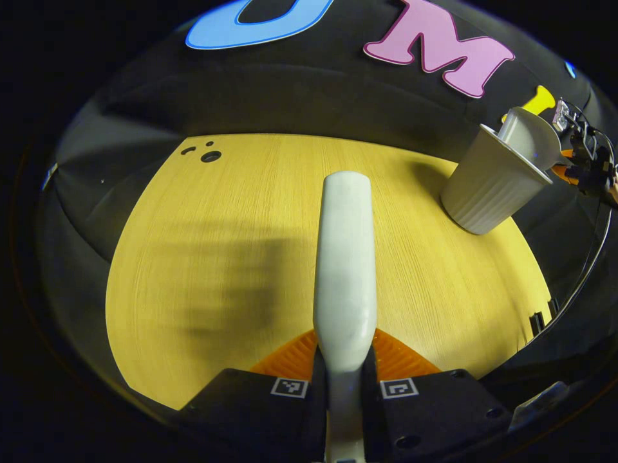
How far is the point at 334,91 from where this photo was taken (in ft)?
1.24

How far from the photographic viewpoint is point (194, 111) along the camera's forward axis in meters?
0.40

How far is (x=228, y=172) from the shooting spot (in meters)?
0.40

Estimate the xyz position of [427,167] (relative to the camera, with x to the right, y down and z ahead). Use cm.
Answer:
(34.4, -22.2, 51.0)

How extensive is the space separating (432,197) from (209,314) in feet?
1.71

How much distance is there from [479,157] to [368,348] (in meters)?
0.43

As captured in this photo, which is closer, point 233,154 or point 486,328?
point 486,328

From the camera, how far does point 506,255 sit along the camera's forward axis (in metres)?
0.34

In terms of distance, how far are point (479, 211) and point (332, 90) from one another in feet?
1.50

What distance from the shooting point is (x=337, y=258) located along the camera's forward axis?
4.45 inches

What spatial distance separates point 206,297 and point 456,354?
1.274 ft

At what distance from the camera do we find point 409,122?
1.459ft

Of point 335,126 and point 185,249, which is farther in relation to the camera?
point 335,126

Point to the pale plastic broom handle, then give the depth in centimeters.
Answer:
(345, 271), 10.9 centimeters

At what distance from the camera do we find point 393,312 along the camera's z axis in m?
0.25

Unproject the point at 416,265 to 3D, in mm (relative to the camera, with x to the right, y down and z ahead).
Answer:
(178, 66, 305)

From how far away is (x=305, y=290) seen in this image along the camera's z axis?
26.7 centimetres

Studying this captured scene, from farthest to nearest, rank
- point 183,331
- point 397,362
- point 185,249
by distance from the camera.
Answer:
point 185,249 → point 183,331 → point 397,362
